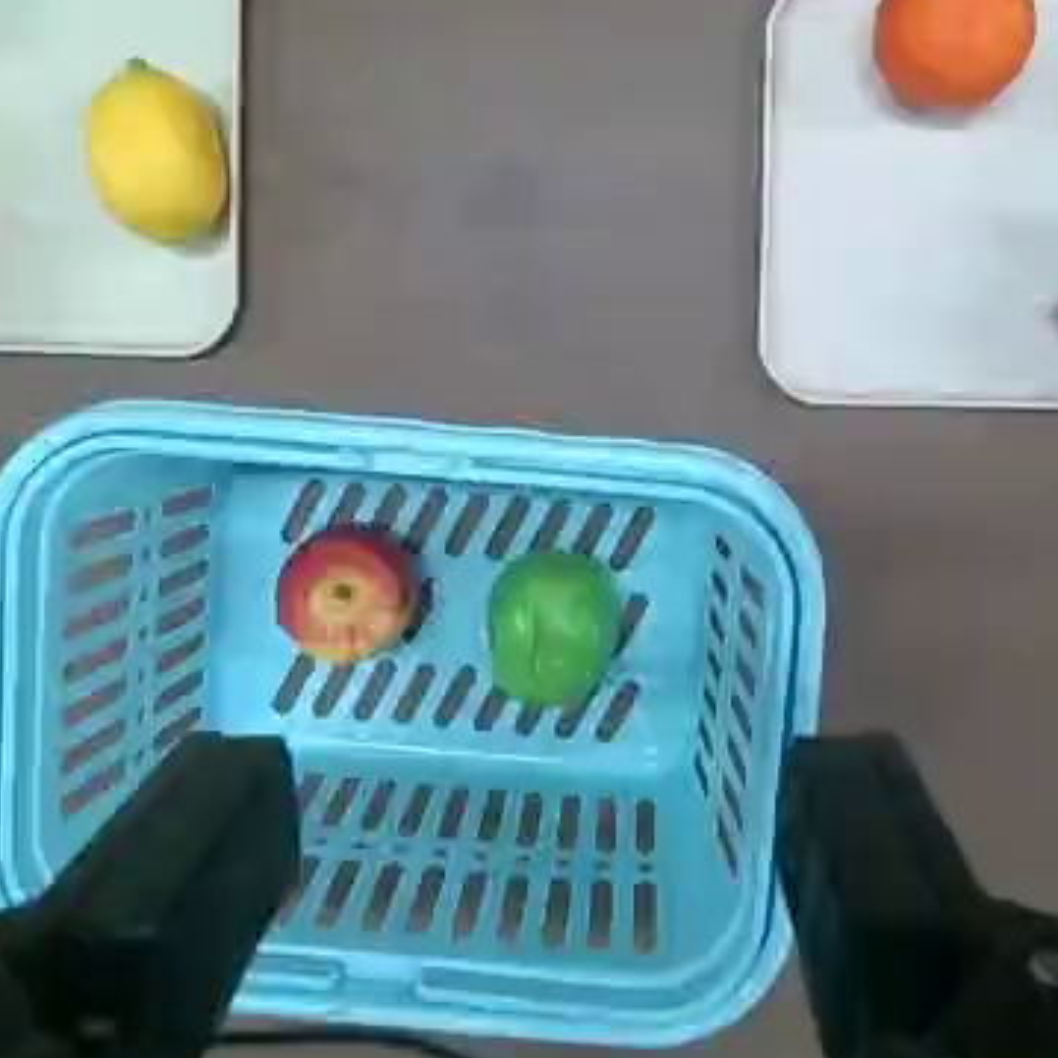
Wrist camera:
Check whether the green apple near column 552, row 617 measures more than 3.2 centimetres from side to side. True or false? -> True.
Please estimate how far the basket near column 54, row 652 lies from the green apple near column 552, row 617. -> 21.0 centimetres.
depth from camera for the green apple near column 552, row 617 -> 53.2 centimetres.
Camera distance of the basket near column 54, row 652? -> 45.4 centimetres.
